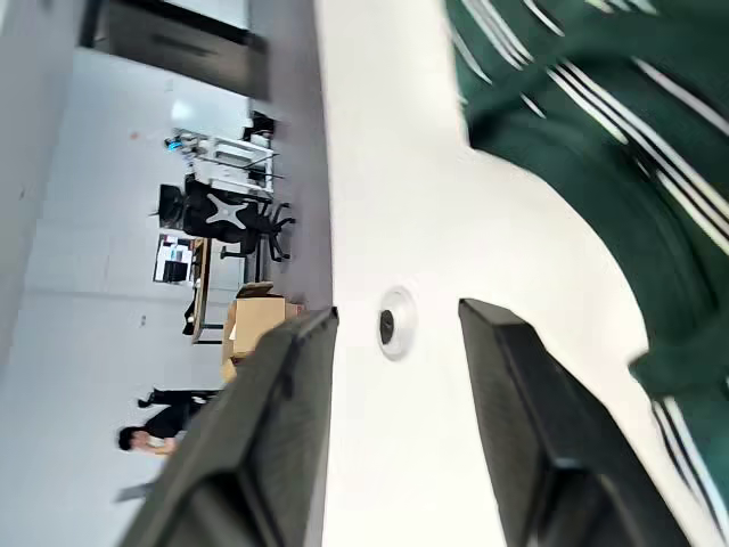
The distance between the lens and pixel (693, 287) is 0.12 meters.
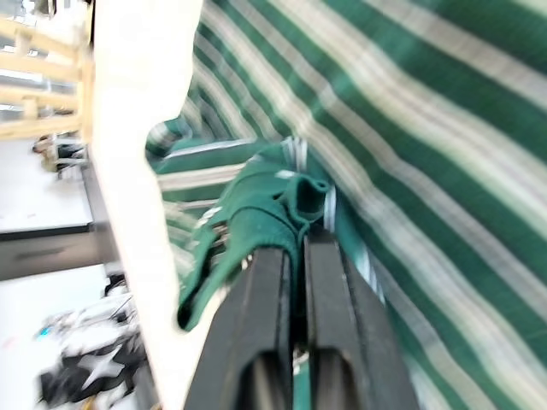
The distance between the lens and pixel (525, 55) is 0.07 meters.
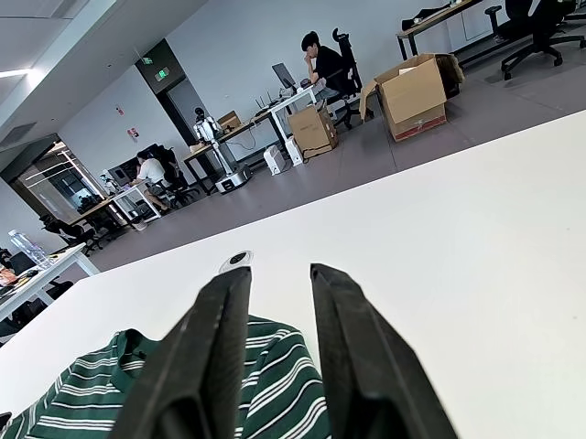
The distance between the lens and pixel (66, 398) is 0.30 meters.
